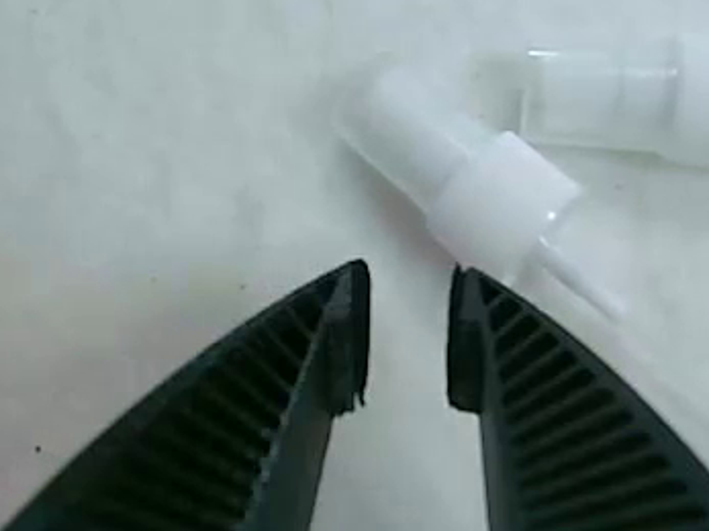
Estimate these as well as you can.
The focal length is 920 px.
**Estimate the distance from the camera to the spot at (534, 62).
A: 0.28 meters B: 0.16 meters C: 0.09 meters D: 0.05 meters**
B

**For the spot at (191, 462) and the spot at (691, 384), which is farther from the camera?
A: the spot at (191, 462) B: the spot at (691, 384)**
B

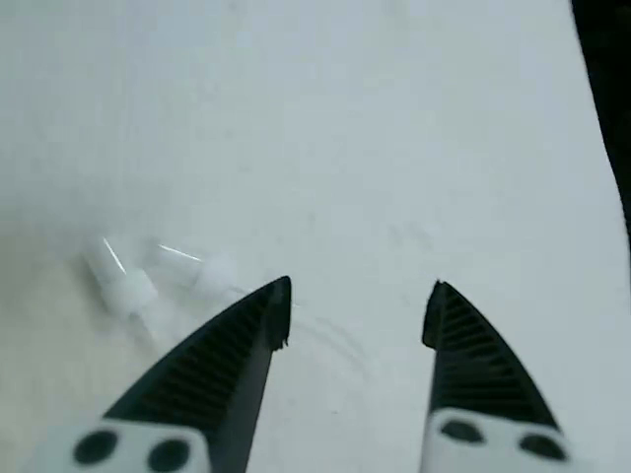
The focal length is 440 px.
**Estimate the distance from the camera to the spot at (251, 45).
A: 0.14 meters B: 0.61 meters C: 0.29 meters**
C

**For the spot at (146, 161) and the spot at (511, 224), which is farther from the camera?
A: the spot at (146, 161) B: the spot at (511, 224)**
B

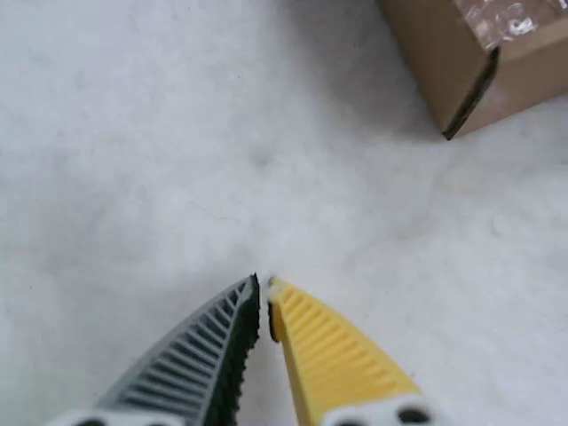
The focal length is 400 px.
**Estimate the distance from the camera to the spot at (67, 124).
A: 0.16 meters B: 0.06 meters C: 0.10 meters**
A

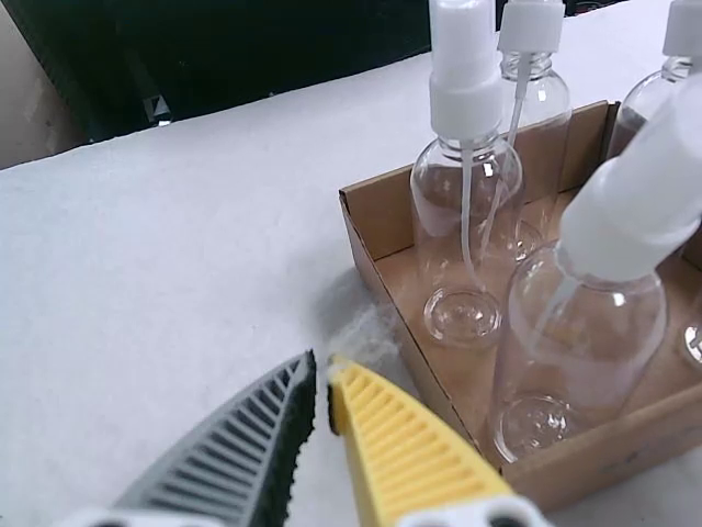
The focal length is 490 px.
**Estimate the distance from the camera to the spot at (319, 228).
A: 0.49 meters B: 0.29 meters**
B

